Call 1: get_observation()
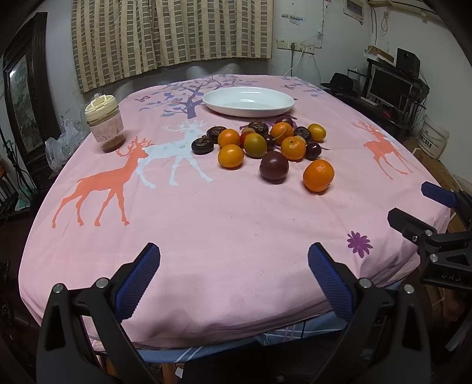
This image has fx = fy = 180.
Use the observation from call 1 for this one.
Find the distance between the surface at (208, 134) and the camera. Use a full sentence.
Looking through the camera, the surface at (208, 134) is about 13 in away.
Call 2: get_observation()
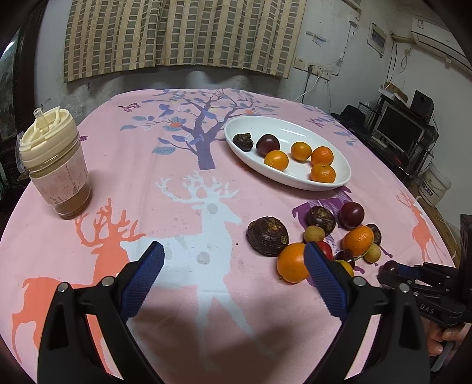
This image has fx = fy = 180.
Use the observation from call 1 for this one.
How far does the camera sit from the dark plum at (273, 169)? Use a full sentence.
The camera is separated from the dark plum at (273, 169) by 9 in.
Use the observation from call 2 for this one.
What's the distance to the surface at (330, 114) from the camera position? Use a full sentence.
The camera is separated from the surface at (330, 114) by 47 in.
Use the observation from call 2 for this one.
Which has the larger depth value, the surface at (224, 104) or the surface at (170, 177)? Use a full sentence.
Depth comparison of the surface at (224, 104) and the surface at (170, 177): the farther is the surface at (224, 104).
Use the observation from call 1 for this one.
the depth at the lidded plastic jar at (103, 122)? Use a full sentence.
By my estimate, the lidded plastic jar at (103, 122) is 11 in from the camera.
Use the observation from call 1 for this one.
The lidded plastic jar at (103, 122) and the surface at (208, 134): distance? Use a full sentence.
The direct distance between the lidded plastic jar at (103, 122) and the surface at (208, 134) works out to 9 in.
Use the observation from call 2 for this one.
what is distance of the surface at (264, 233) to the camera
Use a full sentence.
Along the camera's viewing axis, the surface at (264, 233) is 7 in out.
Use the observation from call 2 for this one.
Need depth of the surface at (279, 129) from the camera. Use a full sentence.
Along the camera's viewing axis, the surface at (279, 129) is 16 in out.
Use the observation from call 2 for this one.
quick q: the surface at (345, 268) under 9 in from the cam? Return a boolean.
True
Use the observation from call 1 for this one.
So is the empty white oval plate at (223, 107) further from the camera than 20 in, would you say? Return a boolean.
False
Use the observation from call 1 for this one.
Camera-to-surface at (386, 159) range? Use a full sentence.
The depth of the surface at (386, 159) is 12 in.
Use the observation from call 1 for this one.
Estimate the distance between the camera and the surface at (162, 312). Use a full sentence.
The distance from the camera to the surface at (162, 312) is 5 in.
